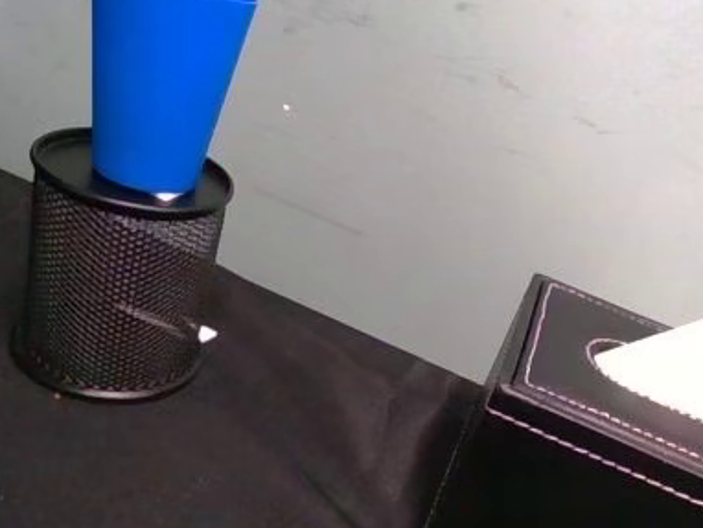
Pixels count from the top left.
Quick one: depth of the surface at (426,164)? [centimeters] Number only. 67.8
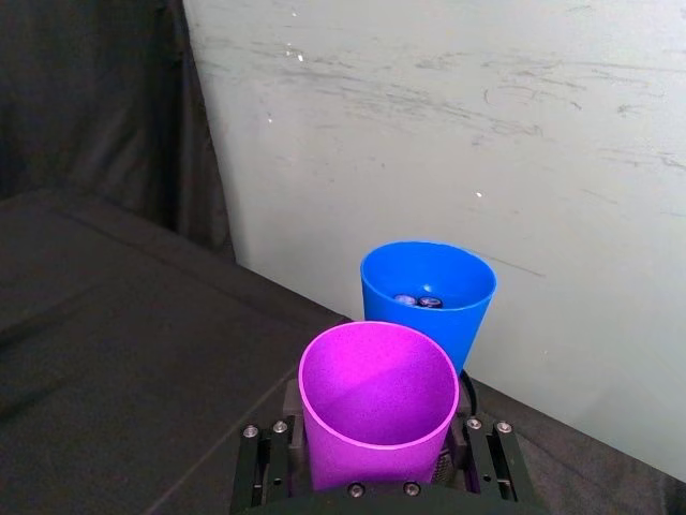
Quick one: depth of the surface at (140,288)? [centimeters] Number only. 47.6
